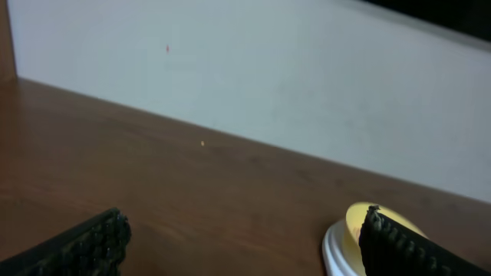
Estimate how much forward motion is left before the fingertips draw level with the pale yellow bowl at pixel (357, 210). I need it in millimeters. 202 millimeters
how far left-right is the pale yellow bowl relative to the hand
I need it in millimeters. 156 millimeters to the right
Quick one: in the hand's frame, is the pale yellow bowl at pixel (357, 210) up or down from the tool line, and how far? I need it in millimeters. 176 millimeters down
